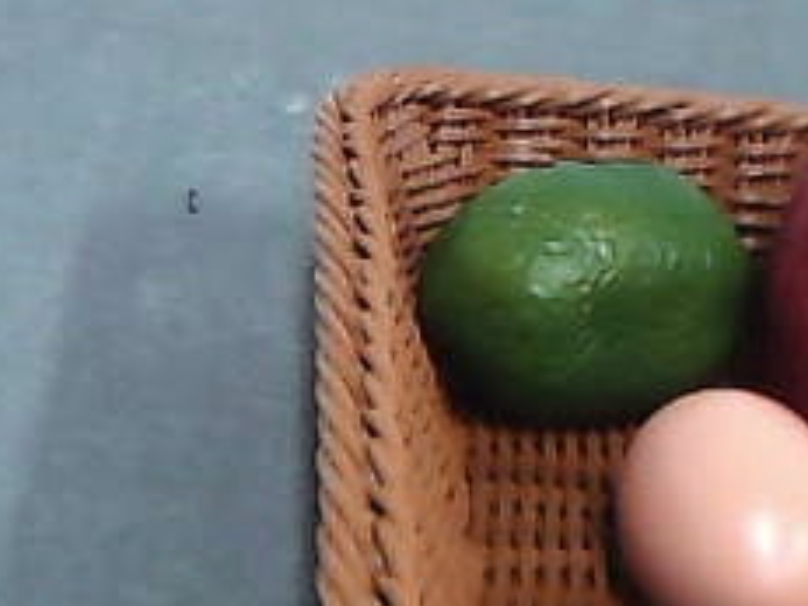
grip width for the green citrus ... 2.9 inches
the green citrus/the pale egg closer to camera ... The pale egg
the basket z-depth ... 9.9 inches
